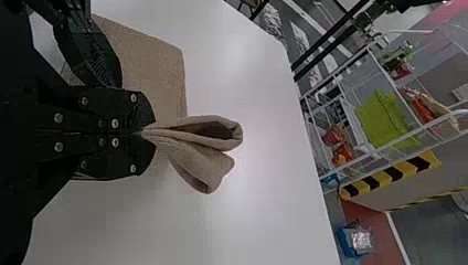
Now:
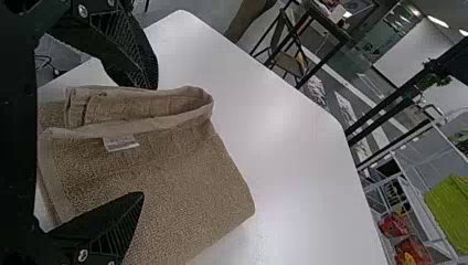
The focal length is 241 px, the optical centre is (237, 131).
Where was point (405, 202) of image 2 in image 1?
[346, 119]
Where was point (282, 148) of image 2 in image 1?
[233, 66]
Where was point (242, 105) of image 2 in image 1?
[198, 31]
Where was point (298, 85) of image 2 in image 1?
[253, 16]
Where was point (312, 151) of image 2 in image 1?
[259, 69]
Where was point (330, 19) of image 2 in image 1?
out of view
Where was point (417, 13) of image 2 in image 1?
out of view
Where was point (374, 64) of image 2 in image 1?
out of view
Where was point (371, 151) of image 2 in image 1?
[323, 80]
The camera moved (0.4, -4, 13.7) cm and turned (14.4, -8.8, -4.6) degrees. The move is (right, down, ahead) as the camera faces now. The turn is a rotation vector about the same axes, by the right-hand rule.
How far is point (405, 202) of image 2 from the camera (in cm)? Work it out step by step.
Match in image 1: (346, 119)
Lens distortion: small
Without the rotation = (346, 119) rotated by (-14.4, 8.8, 4.6) degrees = (396, 194)
Shift in x = 396 - 405 = -9 px, too small to triangulate
Depth ≈ 195.3 cm
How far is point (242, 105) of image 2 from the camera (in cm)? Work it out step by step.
Match in image 1: (198, 31)
Lens distortion: small
Without the rotation = (198, 31) rotated by (-14.4, 8.8, 4.6) degrees = (242, 96)
Shift in y = 96 - 105 = -9 px, too small to triangulate
Depth ≈ 49.0 cm
